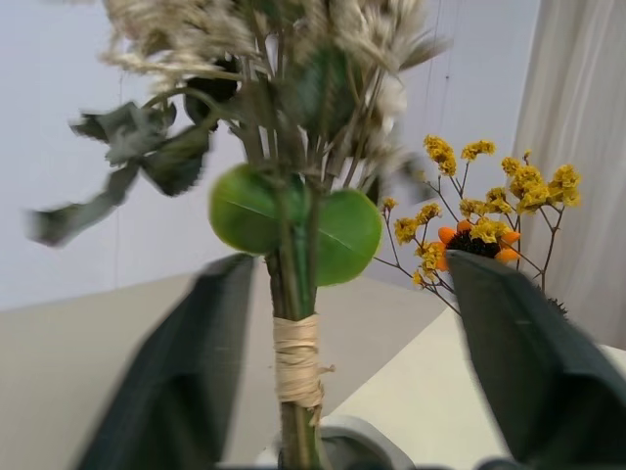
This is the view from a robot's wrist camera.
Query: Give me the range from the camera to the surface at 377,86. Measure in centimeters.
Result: 10.2 cm
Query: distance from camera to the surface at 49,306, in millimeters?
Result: 506 mm
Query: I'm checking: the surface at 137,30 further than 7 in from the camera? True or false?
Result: false
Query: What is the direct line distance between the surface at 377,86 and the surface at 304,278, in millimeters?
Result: 55 mm
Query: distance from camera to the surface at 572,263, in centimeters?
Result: 99.5 cm
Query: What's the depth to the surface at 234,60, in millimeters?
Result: 100 mm
